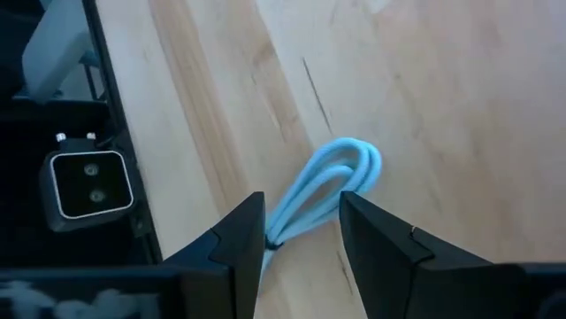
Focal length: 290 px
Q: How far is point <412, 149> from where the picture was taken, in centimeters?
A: It's about 10.7 cm away.
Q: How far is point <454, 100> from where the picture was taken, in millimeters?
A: I'd estimate 99 mm.
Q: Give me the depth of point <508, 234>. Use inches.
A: 3.6 in, roughly.
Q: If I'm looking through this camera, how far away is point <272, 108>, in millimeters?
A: The depth is 143 mm.
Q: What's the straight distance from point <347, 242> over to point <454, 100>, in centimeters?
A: Roughly 6.2 cm in a straight line.
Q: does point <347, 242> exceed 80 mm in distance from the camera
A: Yes
